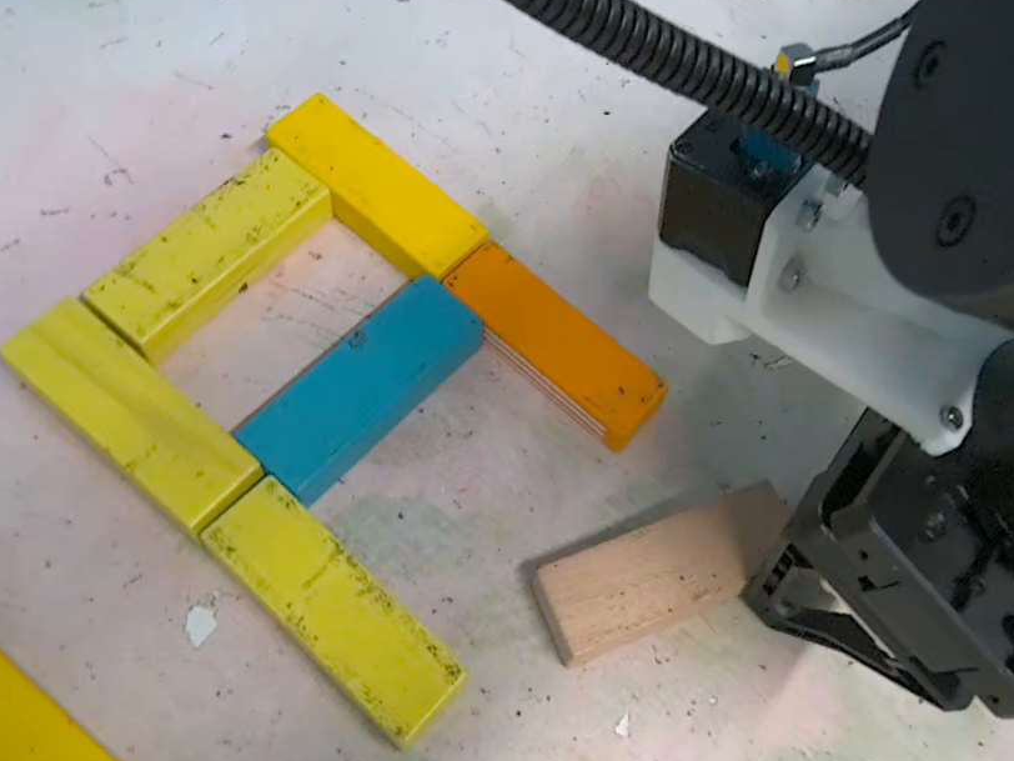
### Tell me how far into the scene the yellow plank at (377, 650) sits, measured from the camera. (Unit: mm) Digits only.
253

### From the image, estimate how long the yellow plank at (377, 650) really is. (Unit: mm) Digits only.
89

